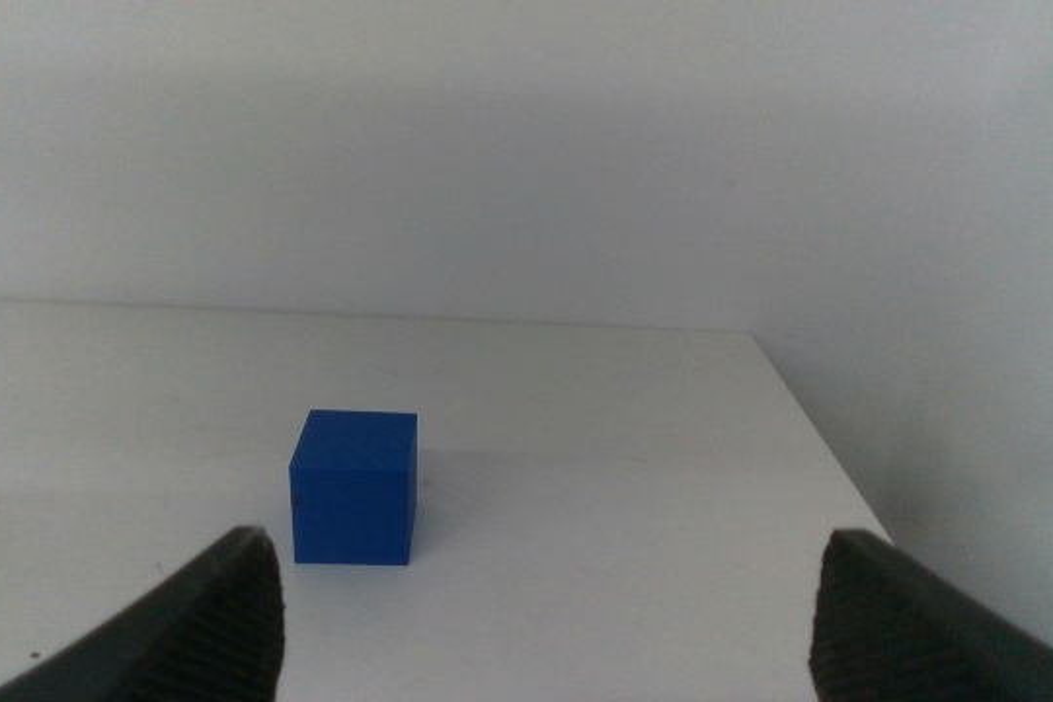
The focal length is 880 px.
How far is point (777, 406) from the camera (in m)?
0.559
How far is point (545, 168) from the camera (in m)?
0.619
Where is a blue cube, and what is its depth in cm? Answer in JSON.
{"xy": [353, 465], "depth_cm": 37.3}
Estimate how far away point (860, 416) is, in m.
0.700
